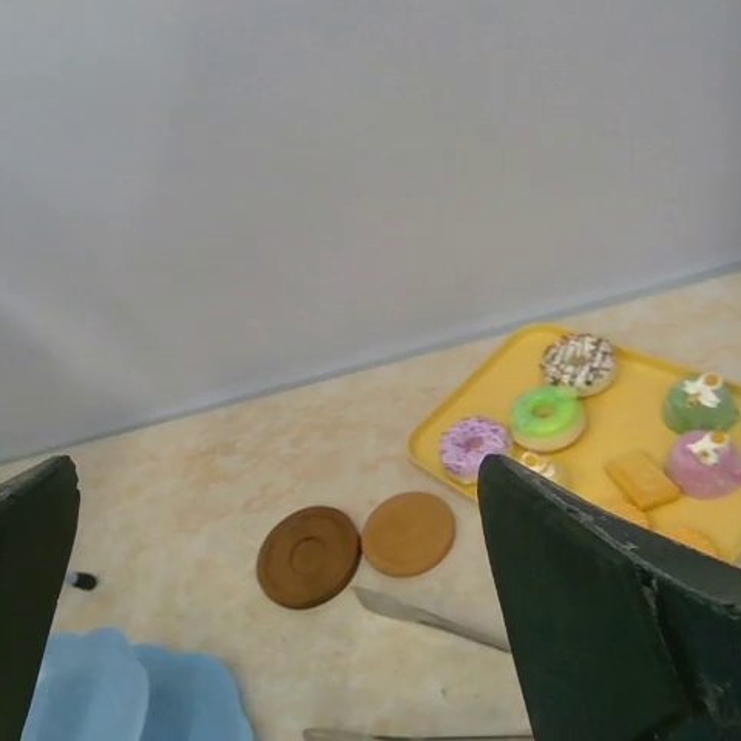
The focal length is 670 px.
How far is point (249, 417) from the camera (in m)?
0.86
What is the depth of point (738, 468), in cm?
51.3
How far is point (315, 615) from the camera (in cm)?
61.0
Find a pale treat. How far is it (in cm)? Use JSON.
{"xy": [706, 462], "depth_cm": 51.2}
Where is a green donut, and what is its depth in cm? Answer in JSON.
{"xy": [547, 408], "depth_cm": 62.8}
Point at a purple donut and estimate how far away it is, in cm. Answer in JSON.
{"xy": [474, 439], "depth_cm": 62.9}
